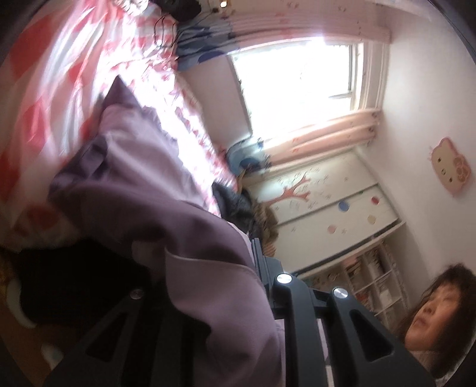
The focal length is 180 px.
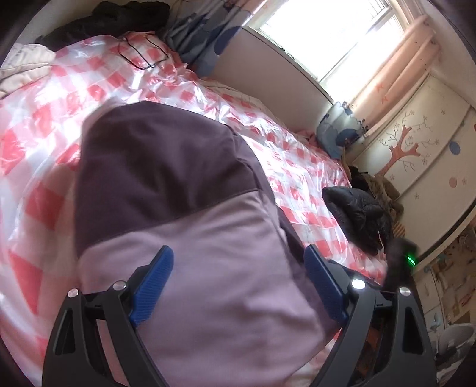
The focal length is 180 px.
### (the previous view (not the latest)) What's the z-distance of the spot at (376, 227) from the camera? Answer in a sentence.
The camera is 1.62m from the spot at (376, 227).

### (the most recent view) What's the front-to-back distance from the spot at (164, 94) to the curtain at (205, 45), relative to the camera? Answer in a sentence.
The gap is 0.14m.

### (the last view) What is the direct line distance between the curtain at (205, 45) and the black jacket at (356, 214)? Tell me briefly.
approx 1.07m

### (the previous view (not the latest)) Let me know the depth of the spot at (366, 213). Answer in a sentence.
It's about 1.74m away.

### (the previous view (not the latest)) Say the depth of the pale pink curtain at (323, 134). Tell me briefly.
Depth: 1.78m.

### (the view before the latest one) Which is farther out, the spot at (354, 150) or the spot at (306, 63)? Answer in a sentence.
The spot at (354, 150), it's more distant.

